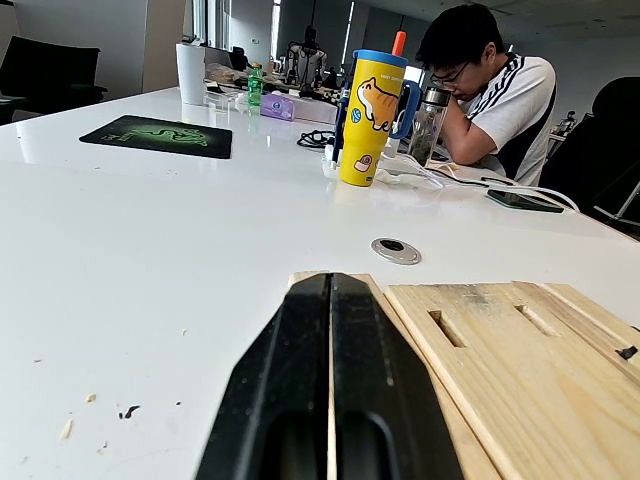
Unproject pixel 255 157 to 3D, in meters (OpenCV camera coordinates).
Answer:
(-0.141, -0.207, 0.603)

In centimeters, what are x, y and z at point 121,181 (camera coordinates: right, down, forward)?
(-26.1, -10.2, 38.7)

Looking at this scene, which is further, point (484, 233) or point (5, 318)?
point (484, 233)

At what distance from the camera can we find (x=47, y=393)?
15.1 cm

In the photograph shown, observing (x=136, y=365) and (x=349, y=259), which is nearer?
(x=136, y=365)

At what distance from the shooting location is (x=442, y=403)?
164 mm

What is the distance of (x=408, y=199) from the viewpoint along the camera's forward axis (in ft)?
1.776

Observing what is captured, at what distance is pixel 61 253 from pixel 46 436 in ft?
0.543

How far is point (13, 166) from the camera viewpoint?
0.369 metres

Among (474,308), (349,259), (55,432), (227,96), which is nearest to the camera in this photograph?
(55,432)

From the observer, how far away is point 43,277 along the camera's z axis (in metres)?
0.219

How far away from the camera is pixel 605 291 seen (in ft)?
1.209

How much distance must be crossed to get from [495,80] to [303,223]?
954mm

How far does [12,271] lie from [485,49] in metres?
1.195

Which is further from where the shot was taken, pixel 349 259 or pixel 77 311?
pixel 349 259

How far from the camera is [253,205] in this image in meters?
0.397

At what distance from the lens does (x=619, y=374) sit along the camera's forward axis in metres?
0.202

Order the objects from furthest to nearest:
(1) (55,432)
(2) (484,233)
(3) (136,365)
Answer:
(2) (484,233) > (3) (136,365) > (1) (55,432)

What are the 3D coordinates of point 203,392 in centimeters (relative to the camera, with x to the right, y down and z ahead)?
(-6.7, 7.2, 16.6)

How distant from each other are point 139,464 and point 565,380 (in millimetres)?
238

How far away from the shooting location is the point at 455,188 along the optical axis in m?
0.674

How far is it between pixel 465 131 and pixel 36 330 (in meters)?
1.063

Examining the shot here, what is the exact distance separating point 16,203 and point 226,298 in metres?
0.255
